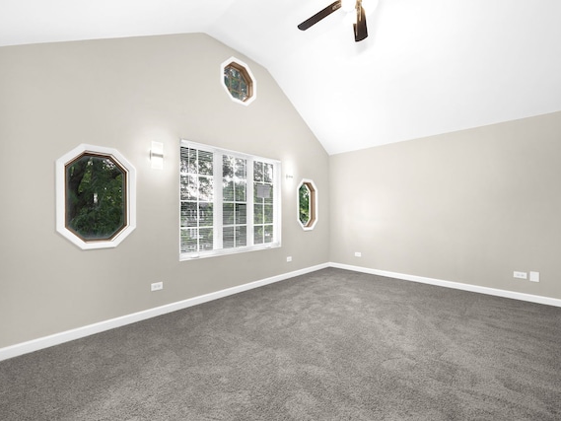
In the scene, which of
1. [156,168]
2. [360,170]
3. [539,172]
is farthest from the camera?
[360,170]

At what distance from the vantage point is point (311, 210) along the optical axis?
5.81m

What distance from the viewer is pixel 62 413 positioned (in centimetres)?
165

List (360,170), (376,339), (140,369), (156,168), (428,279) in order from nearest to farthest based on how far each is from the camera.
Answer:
(140,369)
(376,339)
(156,168)
(428,279)
(360,170)

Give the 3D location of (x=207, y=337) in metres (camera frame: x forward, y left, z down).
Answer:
(2.69, 0.73, 1.27)

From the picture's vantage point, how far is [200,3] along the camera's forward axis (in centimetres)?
289

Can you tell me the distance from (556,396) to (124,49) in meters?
4.87

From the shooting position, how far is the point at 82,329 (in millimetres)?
2648

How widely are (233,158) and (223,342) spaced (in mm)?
2678

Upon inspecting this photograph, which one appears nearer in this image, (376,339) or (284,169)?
(376,339)

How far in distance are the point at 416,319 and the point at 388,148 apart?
3230 mm

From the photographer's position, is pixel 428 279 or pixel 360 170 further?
pixel 360 170

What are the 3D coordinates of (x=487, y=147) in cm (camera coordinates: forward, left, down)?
(423, -313, -96)

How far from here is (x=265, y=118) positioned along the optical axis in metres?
4.66

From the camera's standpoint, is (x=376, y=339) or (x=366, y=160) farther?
(x=366, y=160)

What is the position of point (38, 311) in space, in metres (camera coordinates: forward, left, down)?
(2.42, 2.23, 0.93)

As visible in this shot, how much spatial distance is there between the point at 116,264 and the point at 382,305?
3.33 m

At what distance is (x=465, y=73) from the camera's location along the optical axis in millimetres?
3613

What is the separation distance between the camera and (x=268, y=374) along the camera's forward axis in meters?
2.09

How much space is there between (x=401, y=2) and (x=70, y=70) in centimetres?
356

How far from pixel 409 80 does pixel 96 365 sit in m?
4.94

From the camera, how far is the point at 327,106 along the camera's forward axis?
496 centimetres

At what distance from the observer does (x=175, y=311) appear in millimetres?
3368
